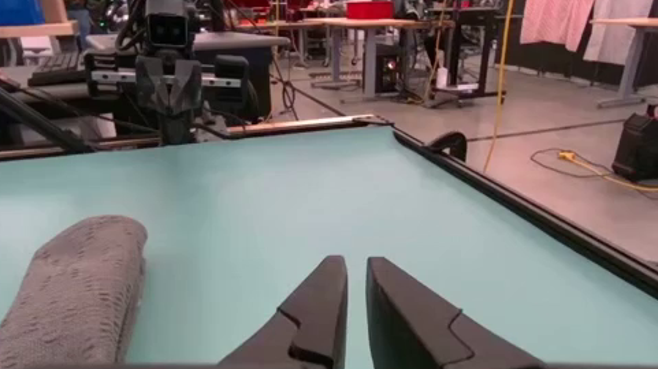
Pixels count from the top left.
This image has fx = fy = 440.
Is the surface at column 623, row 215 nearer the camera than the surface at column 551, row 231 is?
nope
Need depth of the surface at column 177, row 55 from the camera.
54.4cm
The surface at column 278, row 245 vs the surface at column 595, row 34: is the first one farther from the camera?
nope
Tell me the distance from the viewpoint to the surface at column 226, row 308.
35.9cm
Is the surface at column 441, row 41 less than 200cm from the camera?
nope
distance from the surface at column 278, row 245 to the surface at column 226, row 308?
10.4cm
